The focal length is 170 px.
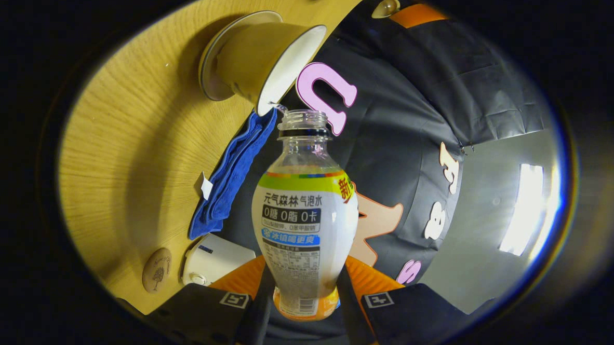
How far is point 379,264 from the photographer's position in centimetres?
57.9

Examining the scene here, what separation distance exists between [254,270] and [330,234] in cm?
6.7

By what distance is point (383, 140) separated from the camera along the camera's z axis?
26.97 inches

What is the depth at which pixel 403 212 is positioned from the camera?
0.63 meters

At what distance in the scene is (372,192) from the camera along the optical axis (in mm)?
605

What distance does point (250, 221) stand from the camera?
511 mm

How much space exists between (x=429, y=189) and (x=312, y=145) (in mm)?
905

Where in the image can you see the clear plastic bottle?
[304, 216]

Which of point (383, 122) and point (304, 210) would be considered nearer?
point (304, 210)

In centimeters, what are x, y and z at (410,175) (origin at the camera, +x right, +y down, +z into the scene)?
(49.0, 0.8, 67.8)

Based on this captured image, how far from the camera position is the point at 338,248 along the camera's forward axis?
0.08m

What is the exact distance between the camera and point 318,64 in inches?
22.41

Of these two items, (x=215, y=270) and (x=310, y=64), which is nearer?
(x=215, y=270)

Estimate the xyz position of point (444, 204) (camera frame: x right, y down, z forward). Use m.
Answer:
(0.860, 0.209, 0.756)

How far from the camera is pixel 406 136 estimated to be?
729 mm

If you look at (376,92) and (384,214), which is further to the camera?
(376,92)

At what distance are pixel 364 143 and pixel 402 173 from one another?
0.23m

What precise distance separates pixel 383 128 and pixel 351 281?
0.77 metres
